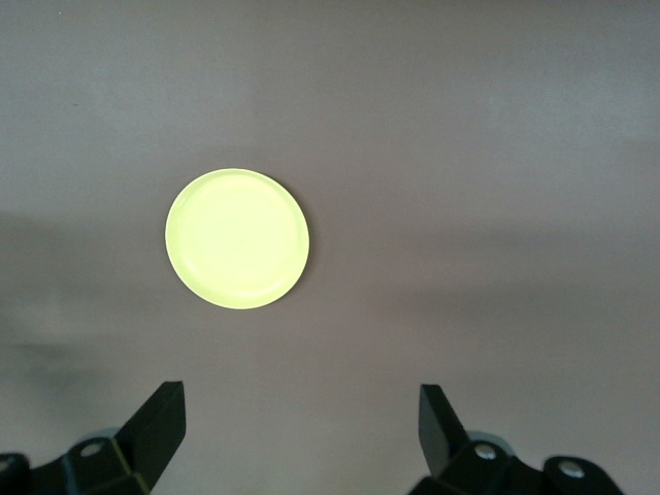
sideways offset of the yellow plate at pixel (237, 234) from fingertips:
left by 11.0 cm
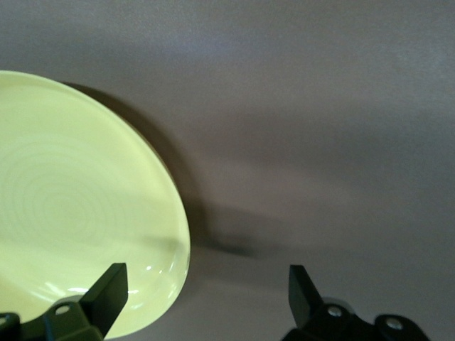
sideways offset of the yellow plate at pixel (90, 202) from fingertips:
left by 7.8 cm
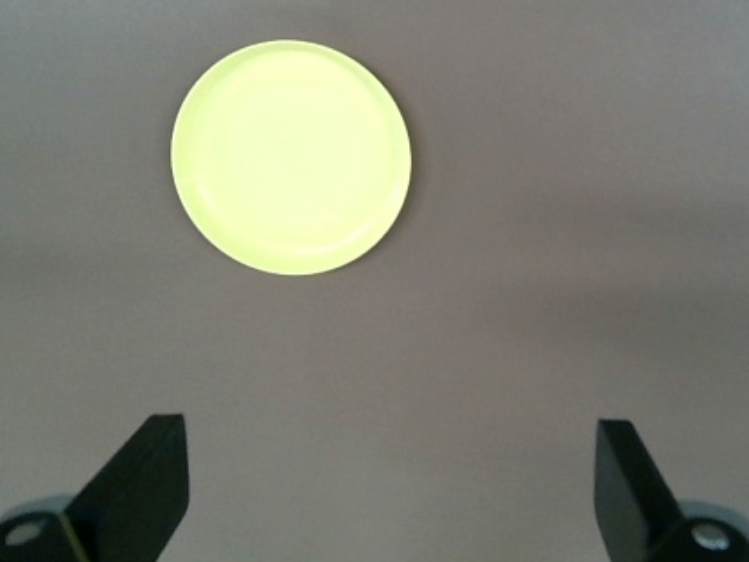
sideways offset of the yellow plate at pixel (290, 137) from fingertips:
left by 10.8 cm
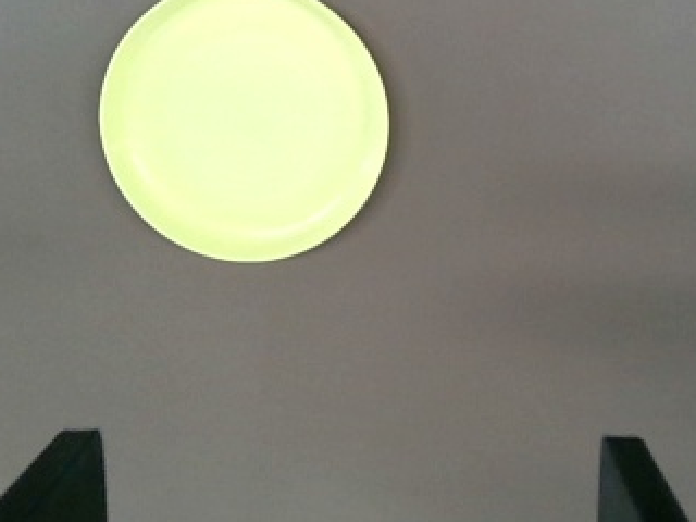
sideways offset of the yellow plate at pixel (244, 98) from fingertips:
left by 9.8 cm
